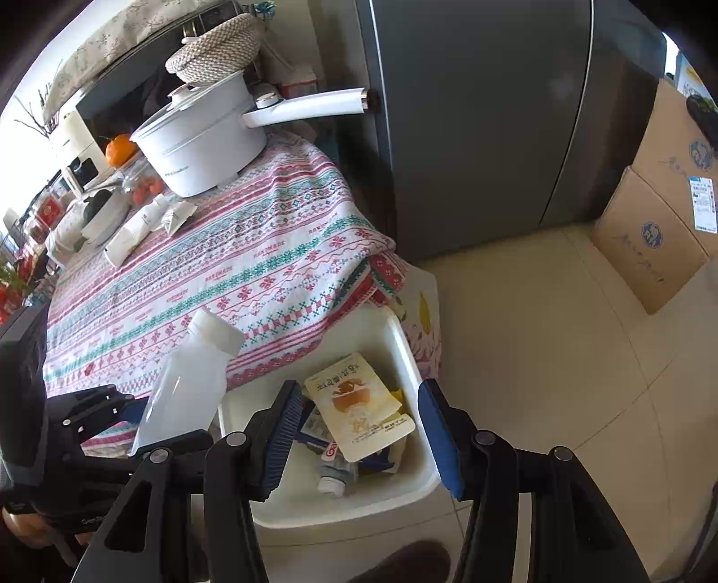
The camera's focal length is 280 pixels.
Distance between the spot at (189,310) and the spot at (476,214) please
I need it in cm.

54.0cm or so.

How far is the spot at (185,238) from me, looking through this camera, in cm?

It's about 35.6cm away.

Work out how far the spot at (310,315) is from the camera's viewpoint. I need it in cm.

The spot at (310,315) sits about 25.1cm away.

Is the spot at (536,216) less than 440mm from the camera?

No.

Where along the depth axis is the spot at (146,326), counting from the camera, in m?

Depth: 0.287m.

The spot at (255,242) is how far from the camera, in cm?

Around 31.4cm.

